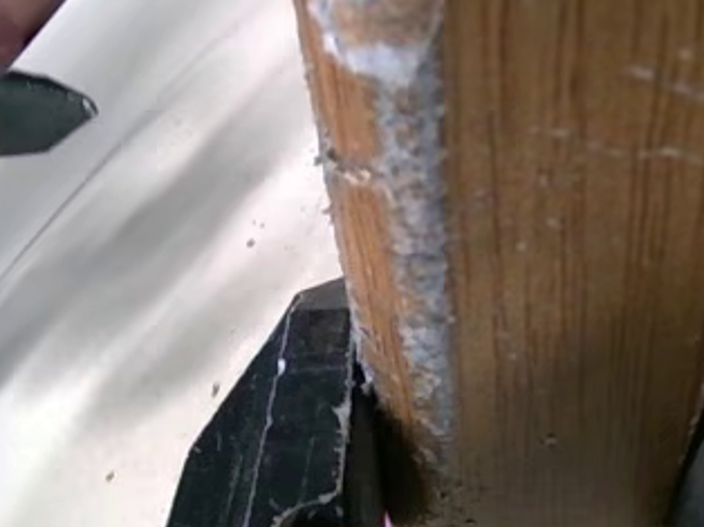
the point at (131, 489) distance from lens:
223 millimetres
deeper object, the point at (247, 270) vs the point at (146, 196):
The point at (146, 196)
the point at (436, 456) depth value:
70 millimetres
